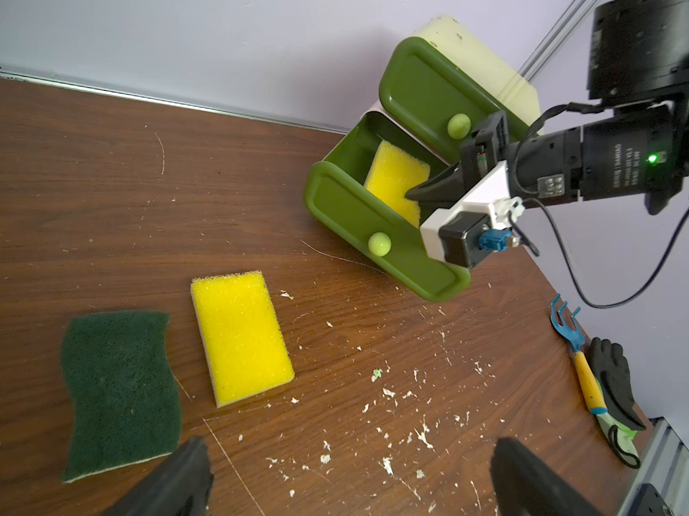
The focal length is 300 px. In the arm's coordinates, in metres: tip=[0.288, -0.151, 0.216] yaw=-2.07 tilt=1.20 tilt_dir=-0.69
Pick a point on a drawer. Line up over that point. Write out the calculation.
Drawer: at (356, 216)
Spot straight below the gripper: (239, 495)
Error right in the image ≈ 0.053 m
Error up in the image ≈ 0.220 m
Image right, in the arm's axes = (cos(yaw), sin(yaw)) = (cos(-2.07), sin(-2.07)) = (-0.479, -0.878)
Image up, in the arm's axes = (-sin(yaw), cos(yaw)) = (0.878, -0.479)
Move = error right * image right + error up * image up = 0.053 * (-0.479, -0.878) + 0.220 * (0.878, -0.479) = (0.168, -0.152) m
Goal = tip + move = (0.288, -0.151) + (0.168, -0.152) = (0.456, -0.303) m
Length of the move = sqrt(0.168^2 + (-0.152)^2) = 0.227 m
Lined up before the move (within 0.02 m)? 0.227 >= 0.02, so no
